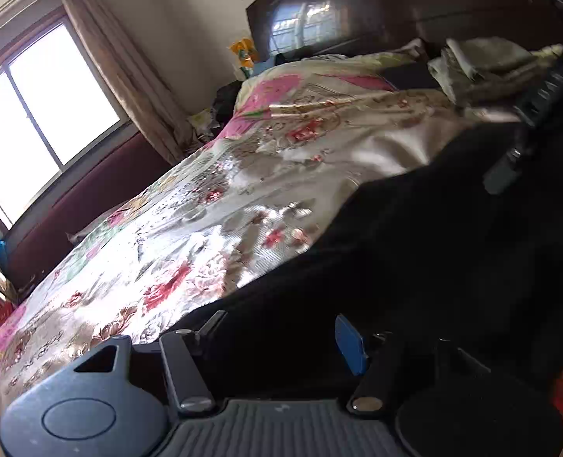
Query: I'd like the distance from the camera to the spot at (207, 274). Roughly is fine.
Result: The depth is 14 inches.
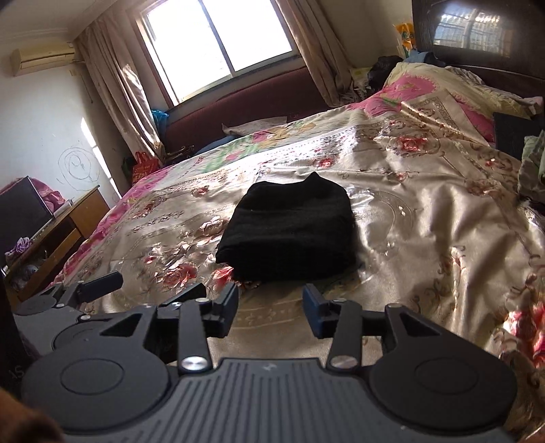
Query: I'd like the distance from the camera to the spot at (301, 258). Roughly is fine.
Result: The depth is 14 inches.
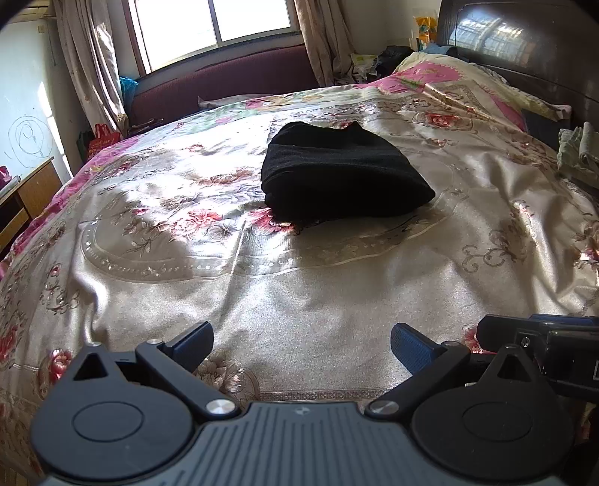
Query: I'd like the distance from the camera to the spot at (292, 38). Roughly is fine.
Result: The depth is 69 inches.
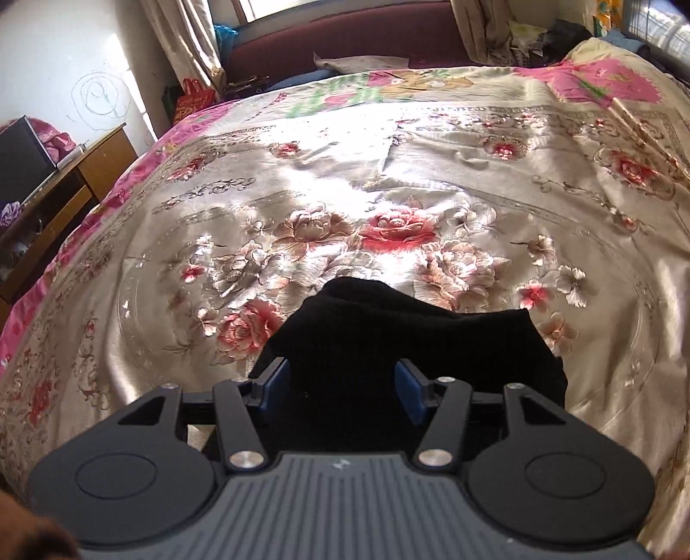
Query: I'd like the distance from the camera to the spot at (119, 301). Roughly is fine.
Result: The depth is 16 inches.
